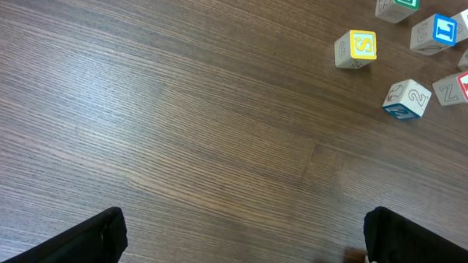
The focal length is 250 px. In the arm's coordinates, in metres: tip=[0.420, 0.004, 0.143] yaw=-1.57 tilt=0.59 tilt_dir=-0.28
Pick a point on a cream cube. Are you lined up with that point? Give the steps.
Cream cube: pixel (409, 96)
Spot straight below the gripper: (220, 182)
Error right in the picture: about 0.190 m
Error up in the picture: about 0.090 m
Picture right, in the arm's axes = (cos(yaw), sin(yaw)) = (cos(-1.57), sin(-1.57)) = (0.001, -1.000)
Picture up, in the arm's axes = (-sin(yaw), cos(yaw)) = (1.000, 0.001)
Move = error right * picture right + error up * picture up = 0.190 * (0.001, -1.000) + 0.090 * (1.000, 0.001) = (0.090, -0.190) m
Goal = tip + move = (0.420, 0.004) + (0.090, -0.190) = (0.510, -0.186) m
Length of the move = sqrt(0.090^2 + (-0.190)^2) = 0.210 m
Lined up (within 0.02 m)? 0.210 >= 0.02, so no
